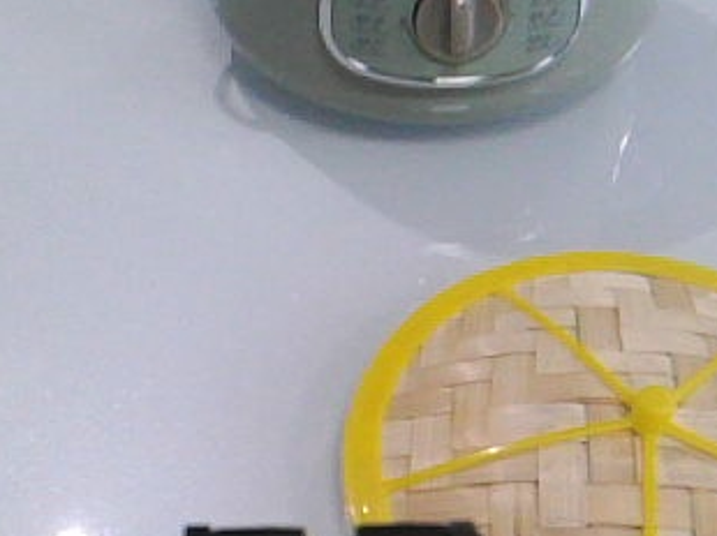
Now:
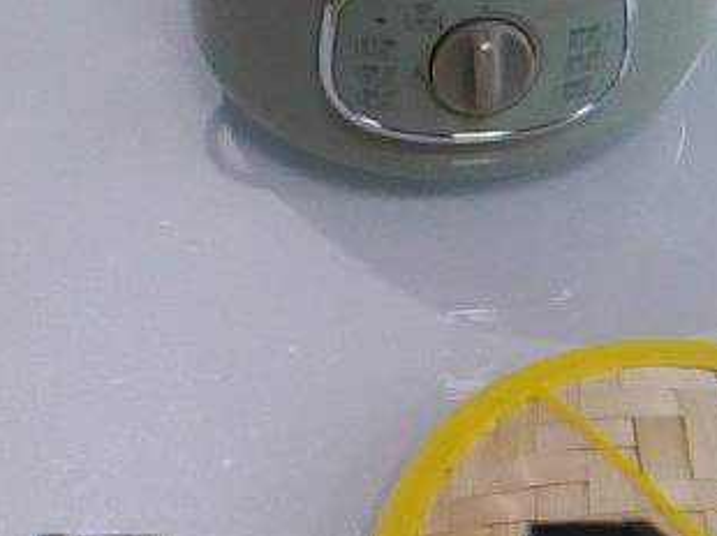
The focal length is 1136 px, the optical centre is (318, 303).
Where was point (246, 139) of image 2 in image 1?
[252, 92]
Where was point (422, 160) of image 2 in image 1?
[405, 104]
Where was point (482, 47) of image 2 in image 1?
[457, 1]
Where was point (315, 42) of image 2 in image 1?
out of view
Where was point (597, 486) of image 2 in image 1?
[542, 355]
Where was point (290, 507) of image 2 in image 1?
[284, 380]
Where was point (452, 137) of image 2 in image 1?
[432, 81]
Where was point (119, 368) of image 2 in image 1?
[138, 270]
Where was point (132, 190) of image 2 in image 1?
[151, 130]
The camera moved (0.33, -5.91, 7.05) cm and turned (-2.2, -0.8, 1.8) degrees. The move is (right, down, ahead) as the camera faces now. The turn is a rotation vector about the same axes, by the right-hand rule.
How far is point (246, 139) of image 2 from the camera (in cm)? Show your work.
In image 1: (252, 92)
Lens distortion: small
Without the rotation = (252, 92) rotated by (2.2, 0.8, -1.8) degrees = (260, 49)
Shift in y = 49 - 139 = -90 px
Pixels from centre = 49 - 303 = -254 px
Depth = (focal length × move down - pixels from centre × move ahead) / shift = (1136 × (-5.91) - (-254) × 7.05) / (-90) = (-6713.76 - (-1790.7)) / (-90) = -4923.06 / (-90) = 54.7 cm
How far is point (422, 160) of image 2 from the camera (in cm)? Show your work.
In image 1: (405, 104)
Lens distortion: small
Without the rotation = (405, 104) rotated by (2.2, 0.8, -1.8) degrees = (415, 56)
Shift in y = 56 - 160 = -104 px
Pixels from centre = 56 - 303 = -247 px
Depth = (focal length × move down - pixels from centre × move ahead) / shift = (1136 × (-5.91) - (-247) × 7.05) / (-104) = (-6713.76 - (-1741.35)) / (-104) = -4972.41 / (-104) = 47.8 cm
